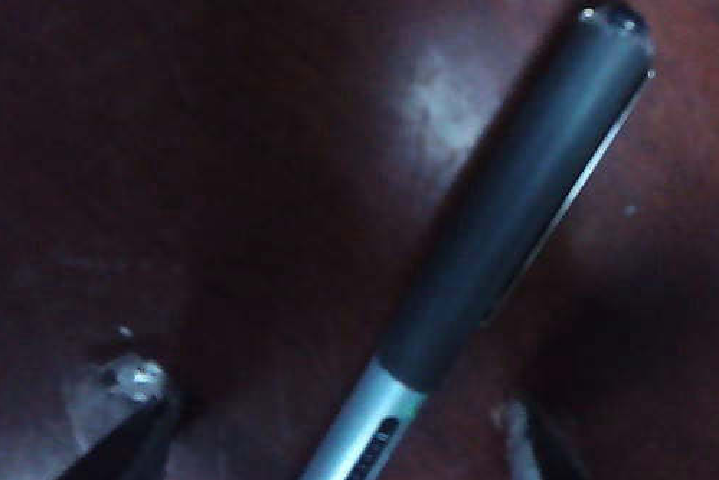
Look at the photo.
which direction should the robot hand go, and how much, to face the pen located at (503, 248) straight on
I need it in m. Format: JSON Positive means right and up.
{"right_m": 0.024, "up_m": 0.023}
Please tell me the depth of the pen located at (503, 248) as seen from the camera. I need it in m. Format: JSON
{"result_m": 0.093}
